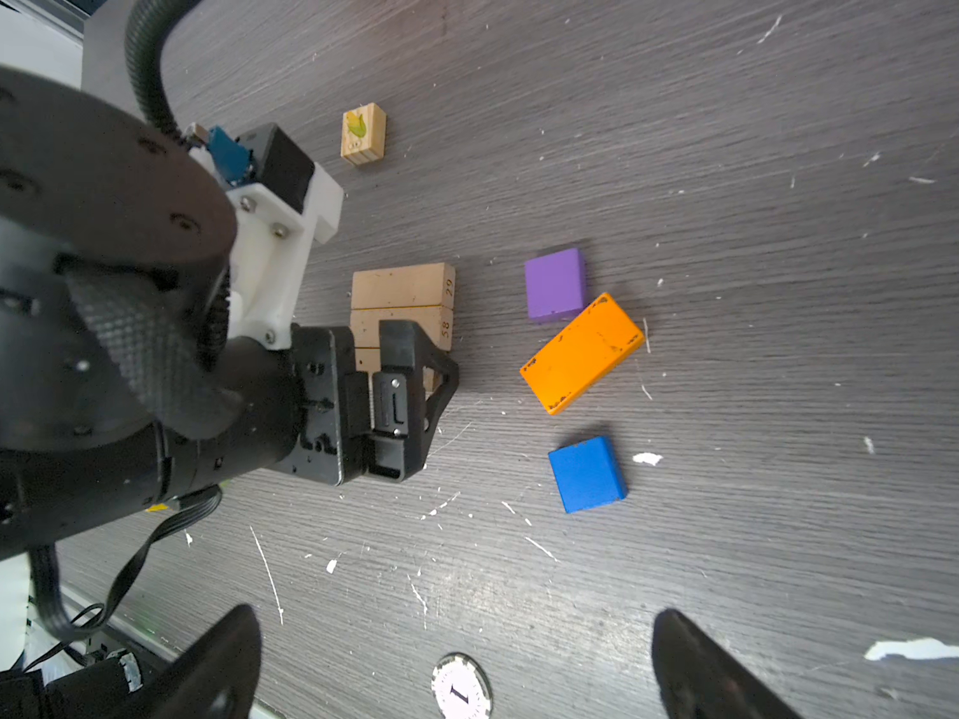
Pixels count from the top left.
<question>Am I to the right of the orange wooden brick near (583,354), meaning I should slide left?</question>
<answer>No.</answer>
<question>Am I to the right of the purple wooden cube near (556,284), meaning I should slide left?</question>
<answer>No.</answer>
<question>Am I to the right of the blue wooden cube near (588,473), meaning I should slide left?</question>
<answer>No.</answer>
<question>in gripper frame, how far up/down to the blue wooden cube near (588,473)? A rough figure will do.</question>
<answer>0.04 metres down.</answer>
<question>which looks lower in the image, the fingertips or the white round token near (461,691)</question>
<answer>The white round token near (461,691).</answer>
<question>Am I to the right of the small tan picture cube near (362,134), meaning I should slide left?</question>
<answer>Yes.</answer>
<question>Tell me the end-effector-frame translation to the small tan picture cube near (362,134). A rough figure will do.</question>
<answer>0.06 metres left, 0.10 metres up, 0.28 metres forward.</answer>
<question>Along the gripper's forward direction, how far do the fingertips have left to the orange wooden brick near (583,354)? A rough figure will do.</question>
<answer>About 0.14 metres.</answer>
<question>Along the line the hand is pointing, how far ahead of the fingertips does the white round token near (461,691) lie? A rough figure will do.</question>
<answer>About 0.09 metres.</answer>
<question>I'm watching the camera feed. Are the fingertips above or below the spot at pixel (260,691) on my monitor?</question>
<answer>Above.</answer>
